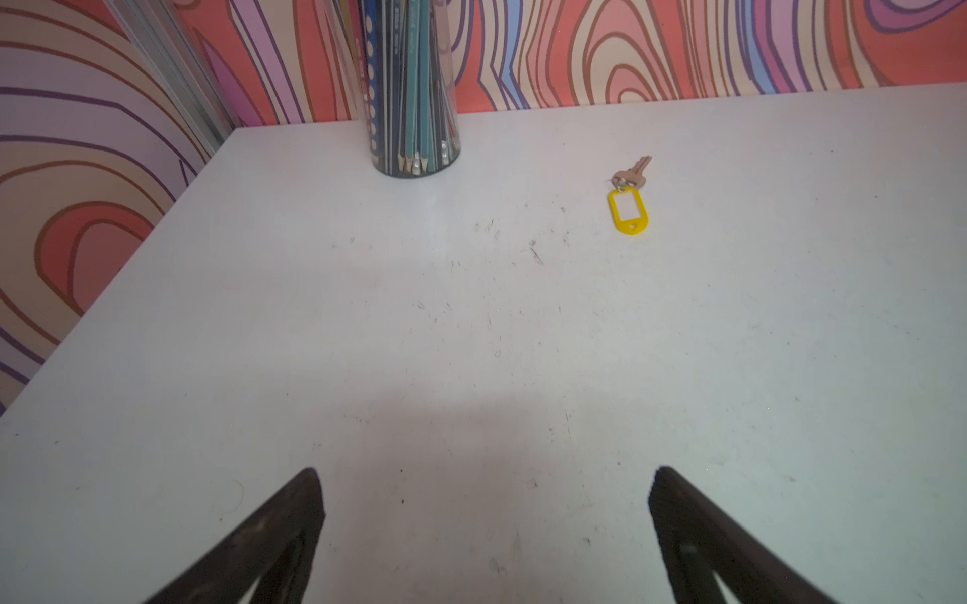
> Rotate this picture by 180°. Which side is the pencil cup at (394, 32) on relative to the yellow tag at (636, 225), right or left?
right
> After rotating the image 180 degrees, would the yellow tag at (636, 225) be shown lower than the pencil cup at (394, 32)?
no
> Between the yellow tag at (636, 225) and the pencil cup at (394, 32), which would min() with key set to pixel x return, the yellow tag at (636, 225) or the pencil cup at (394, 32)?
the pencil cup
